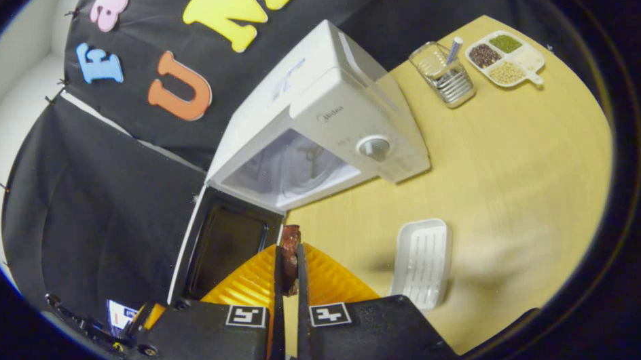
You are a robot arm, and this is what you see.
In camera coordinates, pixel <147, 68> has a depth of 54 cm.
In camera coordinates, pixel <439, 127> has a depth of 37 cm.
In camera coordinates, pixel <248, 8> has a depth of 43 cm.
